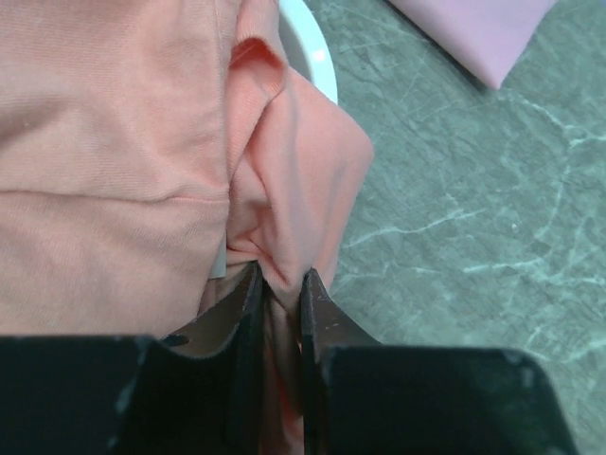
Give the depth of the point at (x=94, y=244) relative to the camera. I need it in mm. ~128mm
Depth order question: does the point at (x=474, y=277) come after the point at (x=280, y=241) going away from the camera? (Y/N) Y
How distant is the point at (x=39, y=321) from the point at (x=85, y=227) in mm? ~35mm
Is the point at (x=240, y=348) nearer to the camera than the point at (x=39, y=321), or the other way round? The point at (x=240, y=348)
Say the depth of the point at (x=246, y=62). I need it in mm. ~137mm
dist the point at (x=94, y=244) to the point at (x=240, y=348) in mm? ~82mm
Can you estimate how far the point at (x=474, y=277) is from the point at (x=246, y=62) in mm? ~247mm
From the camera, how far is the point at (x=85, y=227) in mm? ~128mm
